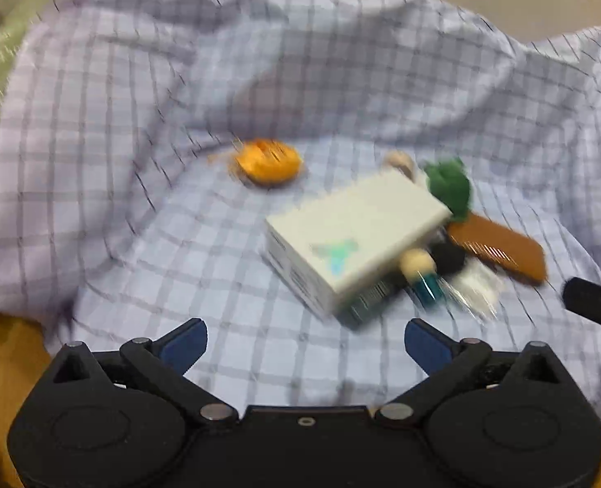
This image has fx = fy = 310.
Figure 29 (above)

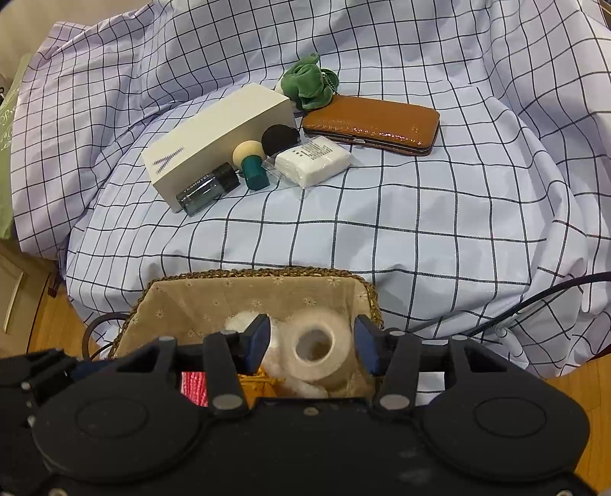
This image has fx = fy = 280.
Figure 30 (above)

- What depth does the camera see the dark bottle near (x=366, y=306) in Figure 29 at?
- From where the picture was taken, the dark bottle near (x=366, y=306) in Figure 29 is about 9.6 in away.
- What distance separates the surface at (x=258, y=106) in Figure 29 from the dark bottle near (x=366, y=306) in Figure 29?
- Between the surface at (x=258, y=106) in Figure 29 and the dark bottle near (x=366, y=306) in Figure 29, the distance is 12.8 in.
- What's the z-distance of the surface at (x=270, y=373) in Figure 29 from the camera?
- The surface at (x=270, y=373) in Figure 29 has a depth from the camera of 8.7 in.
